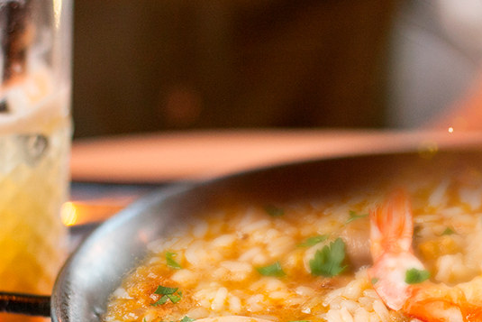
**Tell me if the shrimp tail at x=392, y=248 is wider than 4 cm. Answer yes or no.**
no

